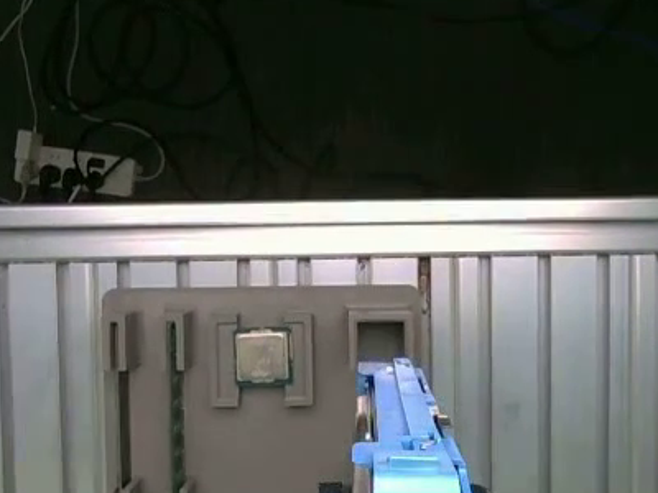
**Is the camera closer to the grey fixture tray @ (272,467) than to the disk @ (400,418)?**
no

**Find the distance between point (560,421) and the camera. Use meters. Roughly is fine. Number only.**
0.43

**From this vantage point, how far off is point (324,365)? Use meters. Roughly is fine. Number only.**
0.42

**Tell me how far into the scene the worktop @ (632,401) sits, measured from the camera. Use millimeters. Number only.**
425

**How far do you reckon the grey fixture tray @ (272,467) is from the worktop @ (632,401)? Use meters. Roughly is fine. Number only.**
0.25

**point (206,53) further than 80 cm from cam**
yes

